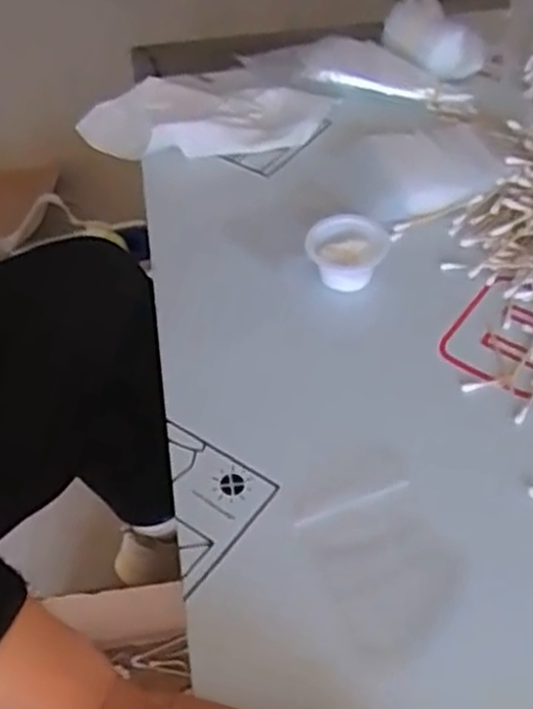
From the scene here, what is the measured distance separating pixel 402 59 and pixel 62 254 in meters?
0.34

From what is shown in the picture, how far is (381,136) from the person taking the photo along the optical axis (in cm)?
59.4

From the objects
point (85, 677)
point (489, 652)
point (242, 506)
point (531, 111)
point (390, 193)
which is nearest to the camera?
point (85, 677)

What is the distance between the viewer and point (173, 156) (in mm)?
622

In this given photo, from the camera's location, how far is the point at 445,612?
387mm

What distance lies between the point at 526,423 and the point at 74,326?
0.32 metres

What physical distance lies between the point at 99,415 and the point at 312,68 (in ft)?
1.12

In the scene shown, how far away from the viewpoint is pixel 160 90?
66.3 cm

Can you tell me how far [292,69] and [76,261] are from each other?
0.28 m

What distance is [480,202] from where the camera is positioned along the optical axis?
1.866 ft

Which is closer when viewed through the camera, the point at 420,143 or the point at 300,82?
the point at 420,143

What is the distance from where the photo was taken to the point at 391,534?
0.41 metres

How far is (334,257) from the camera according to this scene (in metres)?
0.52

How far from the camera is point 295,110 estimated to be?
0.65 m

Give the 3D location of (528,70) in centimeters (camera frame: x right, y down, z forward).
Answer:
(20.9, -22.5, 64.7)

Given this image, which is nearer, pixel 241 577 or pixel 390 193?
pixel 241 577

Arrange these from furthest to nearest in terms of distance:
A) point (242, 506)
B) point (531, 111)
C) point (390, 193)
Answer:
point (531, 111), point (390, 193), point (242, 506)

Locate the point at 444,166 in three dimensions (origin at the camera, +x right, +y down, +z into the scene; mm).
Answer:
(127, -133, 573)

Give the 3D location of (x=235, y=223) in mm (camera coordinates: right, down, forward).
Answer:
(-23, -95, 582)

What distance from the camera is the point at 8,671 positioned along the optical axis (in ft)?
0.97

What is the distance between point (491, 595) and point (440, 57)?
44.9 centimetres

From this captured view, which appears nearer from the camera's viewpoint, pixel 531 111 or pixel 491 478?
pixel 491 478

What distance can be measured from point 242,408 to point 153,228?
0.604 feet
